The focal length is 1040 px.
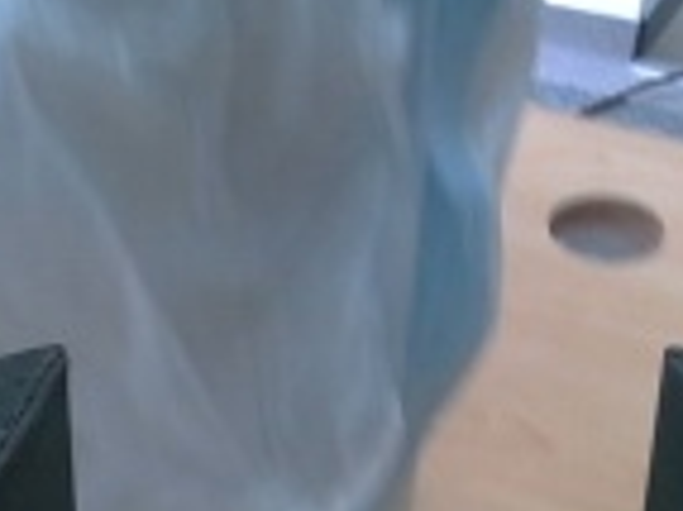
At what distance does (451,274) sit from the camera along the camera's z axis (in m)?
0.175

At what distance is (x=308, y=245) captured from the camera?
15.4 cm

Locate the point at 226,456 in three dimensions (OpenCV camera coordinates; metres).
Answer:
(-0.018, 0.031, 0.158)

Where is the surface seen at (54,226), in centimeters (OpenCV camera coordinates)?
(-3.3, -0.3, 12.0)

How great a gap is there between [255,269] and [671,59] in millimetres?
1827

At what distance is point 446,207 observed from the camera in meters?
0.168

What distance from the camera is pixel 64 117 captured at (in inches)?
4.57

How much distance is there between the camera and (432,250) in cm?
17.0

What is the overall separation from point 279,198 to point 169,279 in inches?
0.86

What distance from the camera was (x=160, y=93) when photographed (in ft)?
0.409

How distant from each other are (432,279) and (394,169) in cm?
2.4

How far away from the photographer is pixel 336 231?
6.15 inches

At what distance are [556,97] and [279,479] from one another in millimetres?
1661

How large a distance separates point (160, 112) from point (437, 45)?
4.7 cm

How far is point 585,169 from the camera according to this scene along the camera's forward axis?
504 millimetres

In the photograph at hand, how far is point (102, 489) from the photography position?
15.6 cm

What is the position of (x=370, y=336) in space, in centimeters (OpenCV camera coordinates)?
(0.4, 1.3, 16.8)

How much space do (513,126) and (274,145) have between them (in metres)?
0.061
